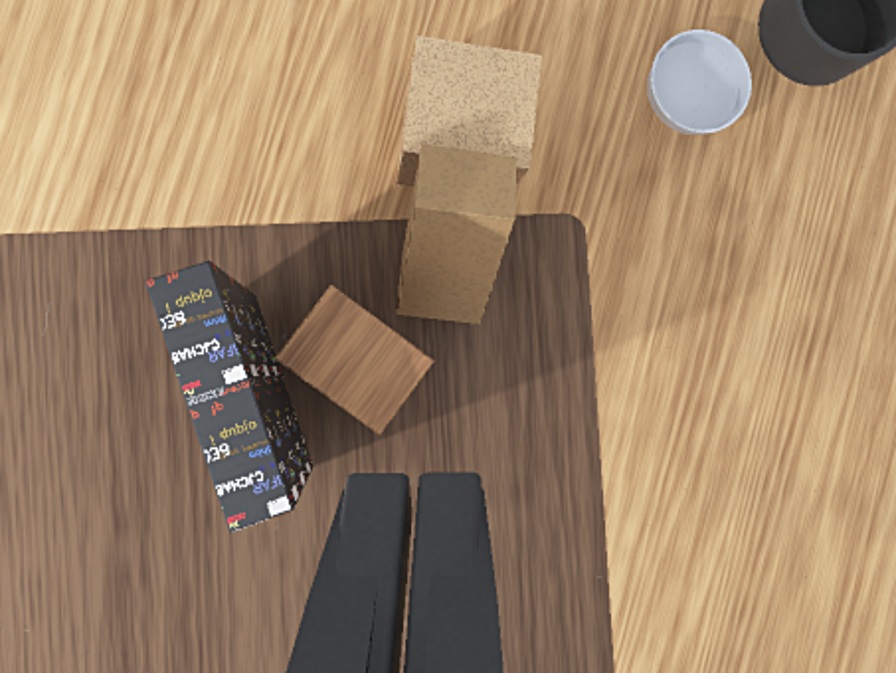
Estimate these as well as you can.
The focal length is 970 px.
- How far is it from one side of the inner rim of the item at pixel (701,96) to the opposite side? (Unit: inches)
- 2.4 in
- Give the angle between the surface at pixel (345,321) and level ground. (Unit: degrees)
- 0°
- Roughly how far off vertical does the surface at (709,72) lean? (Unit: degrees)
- 90°
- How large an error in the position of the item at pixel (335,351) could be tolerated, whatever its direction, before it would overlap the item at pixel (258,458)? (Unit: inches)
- 0.3 in
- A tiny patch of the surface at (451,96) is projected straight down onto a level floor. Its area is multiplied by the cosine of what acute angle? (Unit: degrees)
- 0°
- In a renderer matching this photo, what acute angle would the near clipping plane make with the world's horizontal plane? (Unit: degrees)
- 6°
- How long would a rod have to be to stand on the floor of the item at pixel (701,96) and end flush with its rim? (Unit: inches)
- 0.5 in
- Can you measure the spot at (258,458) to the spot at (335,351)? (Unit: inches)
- 2.6 in
